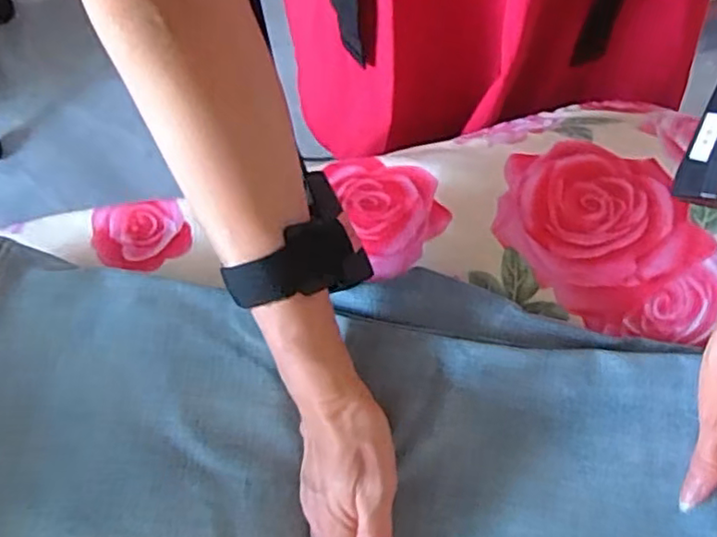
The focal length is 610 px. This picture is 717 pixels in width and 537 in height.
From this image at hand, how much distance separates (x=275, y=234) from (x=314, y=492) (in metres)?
0.143

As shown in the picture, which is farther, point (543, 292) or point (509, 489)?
point (543, 292)

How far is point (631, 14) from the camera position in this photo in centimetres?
50.0

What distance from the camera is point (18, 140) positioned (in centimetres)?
122.3

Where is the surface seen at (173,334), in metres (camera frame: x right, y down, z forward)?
(-0.114, 0.044, 0.402)

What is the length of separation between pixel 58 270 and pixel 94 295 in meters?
0.031

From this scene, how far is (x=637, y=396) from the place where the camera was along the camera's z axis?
34.6 centimetres

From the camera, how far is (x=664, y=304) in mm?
377

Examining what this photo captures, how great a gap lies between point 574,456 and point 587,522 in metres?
0.040

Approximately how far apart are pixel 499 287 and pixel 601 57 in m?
0.259

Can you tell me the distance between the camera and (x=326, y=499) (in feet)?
1.065

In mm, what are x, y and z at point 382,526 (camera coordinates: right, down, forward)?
(13, 139, 311)

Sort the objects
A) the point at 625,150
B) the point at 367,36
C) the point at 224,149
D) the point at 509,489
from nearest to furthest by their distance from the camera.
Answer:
the point at 224,149 < the point at 509,489 < the point at 625,150 < the point at 367,36

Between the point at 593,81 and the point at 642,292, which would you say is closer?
the point at 642,292

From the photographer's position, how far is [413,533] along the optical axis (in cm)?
34.2

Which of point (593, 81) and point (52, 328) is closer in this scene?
point (52, 328)

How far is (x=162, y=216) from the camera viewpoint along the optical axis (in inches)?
19.21

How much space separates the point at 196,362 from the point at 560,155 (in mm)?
282

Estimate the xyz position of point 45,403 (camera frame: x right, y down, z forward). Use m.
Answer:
(-0.187, 0.085, 0.393)

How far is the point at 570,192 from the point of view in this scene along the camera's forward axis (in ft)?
1.364

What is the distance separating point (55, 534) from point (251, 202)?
8.98 inches

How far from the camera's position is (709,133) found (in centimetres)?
31.7

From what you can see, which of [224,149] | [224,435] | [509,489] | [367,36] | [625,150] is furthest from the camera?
[367,36]
